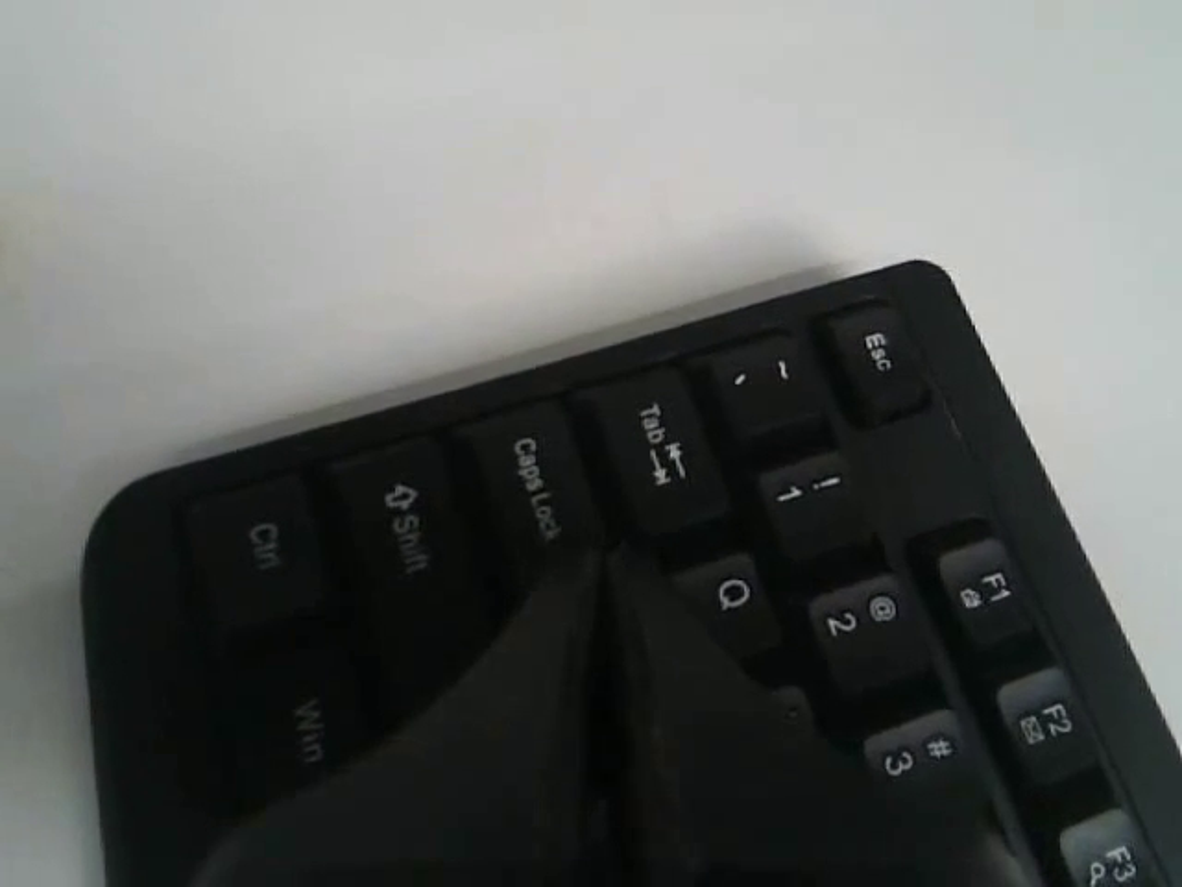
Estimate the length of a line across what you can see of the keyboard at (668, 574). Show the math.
True size ≈ 14.3 cm
Endpoints: (84, 574), (1092, 574)
Size in pixels = 1092 − 84 = 1008 px
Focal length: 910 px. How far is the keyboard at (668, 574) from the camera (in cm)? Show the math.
Depth = focal length × true size / size in pixels = 910 × 14.3 / 1008 = 12.9 cm
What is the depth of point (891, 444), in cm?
13.8
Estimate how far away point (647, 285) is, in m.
0.162
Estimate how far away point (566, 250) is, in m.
0.162
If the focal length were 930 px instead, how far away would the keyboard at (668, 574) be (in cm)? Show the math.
Depth = focal length × true size / size in pixels = 930 × 14.3 / 1008 = 13.2 cm
